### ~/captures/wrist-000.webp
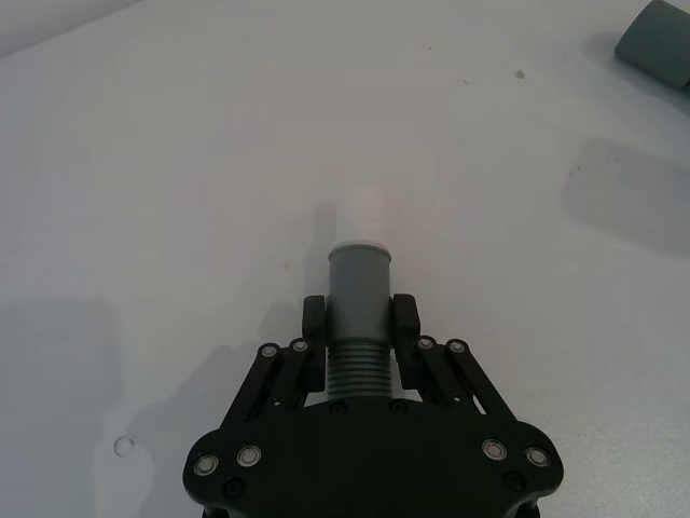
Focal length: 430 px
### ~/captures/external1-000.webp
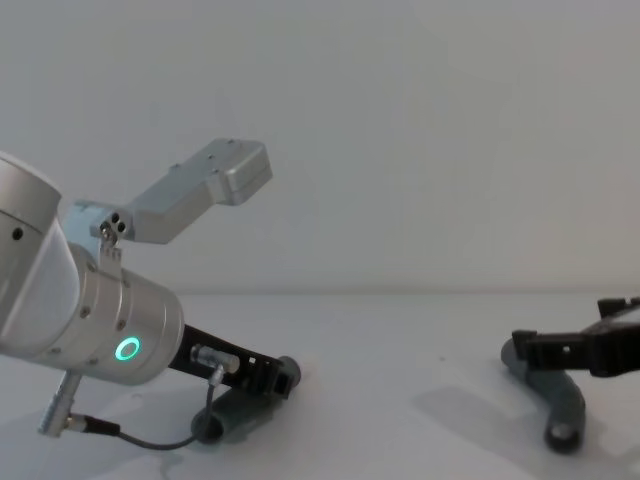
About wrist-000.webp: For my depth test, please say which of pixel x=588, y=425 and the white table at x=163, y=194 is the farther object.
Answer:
the white table at x=163, y=194
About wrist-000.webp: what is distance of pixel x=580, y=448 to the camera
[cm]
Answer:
approximately 17.8cm
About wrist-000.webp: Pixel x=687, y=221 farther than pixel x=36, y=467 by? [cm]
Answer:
approximately 4.4cm
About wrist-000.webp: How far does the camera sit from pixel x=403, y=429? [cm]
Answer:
approximately 11.0cm
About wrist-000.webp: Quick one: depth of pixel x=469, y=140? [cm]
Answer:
approximately 24.9cm
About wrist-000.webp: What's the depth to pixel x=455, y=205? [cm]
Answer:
approximately 23.1cm
